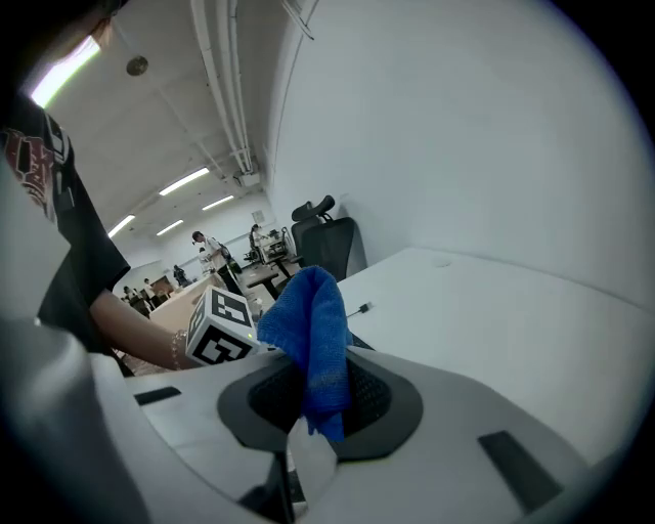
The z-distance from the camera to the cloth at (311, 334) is 94 millimeters.
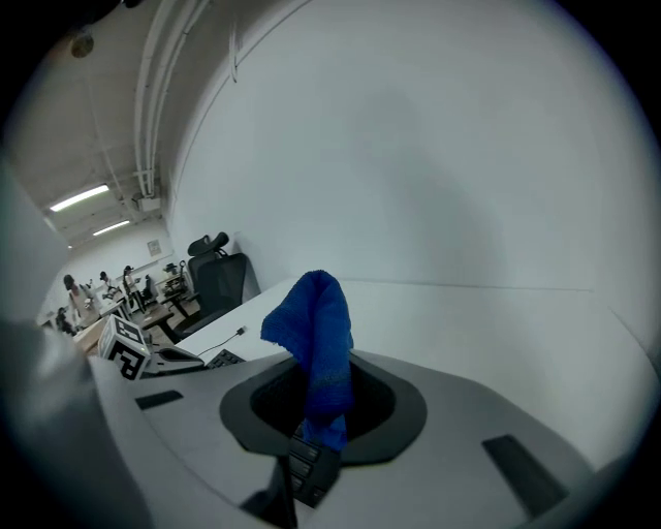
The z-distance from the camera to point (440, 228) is 357 millimeters.
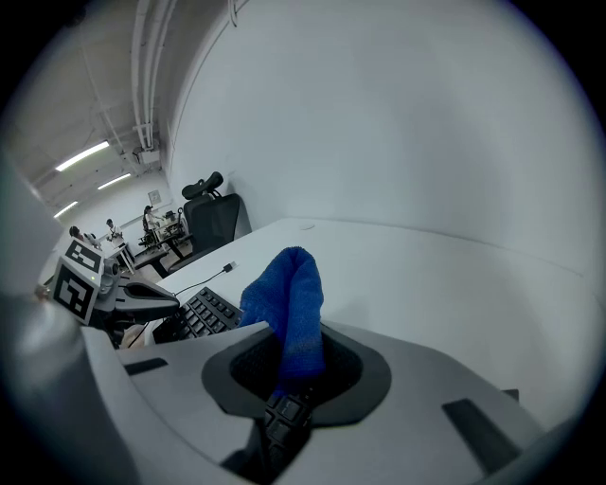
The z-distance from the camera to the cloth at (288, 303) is 95 millimeters.
